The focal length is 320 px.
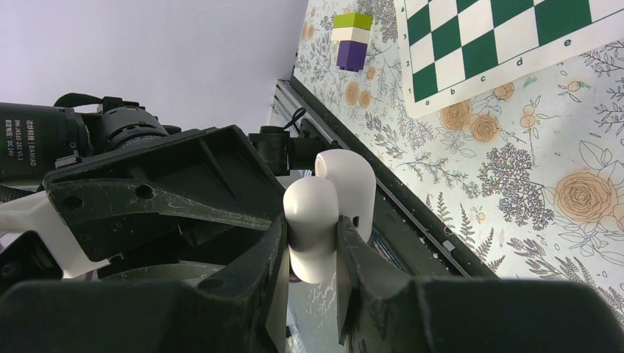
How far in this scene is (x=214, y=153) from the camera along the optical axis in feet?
0.634

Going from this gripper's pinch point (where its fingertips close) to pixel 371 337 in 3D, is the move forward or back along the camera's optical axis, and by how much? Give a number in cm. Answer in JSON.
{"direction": "back", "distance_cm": 8.9}

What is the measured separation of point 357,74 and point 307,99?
0.191 meters

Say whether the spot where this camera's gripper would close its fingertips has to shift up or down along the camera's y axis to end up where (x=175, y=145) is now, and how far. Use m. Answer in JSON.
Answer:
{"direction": "up", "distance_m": 0.038}

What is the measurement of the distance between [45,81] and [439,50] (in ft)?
2.454

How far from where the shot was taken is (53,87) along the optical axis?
0.652 m

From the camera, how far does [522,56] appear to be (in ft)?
0.931

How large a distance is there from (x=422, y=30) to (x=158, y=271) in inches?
15.20

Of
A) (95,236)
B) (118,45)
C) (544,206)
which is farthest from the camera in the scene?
(118,45)

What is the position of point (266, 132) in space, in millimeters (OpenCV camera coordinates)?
(-83, -82, 548)

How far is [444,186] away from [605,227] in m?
0.152

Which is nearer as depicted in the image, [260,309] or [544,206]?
[260,309]

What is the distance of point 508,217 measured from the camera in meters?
0.302

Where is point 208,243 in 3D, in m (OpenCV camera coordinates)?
(-0.066, 0.039, 0.196)

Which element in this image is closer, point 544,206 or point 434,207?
point 544,206

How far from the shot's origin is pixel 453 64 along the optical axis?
0.351m

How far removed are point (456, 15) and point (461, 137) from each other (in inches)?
5.25

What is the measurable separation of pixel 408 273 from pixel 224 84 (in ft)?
2.044

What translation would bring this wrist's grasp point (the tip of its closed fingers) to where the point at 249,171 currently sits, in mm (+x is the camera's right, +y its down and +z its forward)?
(-38, -23, 37)

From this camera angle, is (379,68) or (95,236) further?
(379,68)

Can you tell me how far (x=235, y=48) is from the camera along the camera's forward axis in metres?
0.750

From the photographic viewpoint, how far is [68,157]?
0.164m

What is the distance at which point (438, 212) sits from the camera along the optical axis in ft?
1.235

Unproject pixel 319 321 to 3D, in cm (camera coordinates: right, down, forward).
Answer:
(1.0, 29.2, 65.5)

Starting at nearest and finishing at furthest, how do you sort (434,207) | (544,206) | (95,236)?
(95,236), (544,206), (434,207)

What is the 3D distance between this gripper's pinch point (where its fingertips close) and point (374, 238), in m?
0.354

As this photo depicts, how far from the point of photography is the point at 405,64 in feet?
1.373
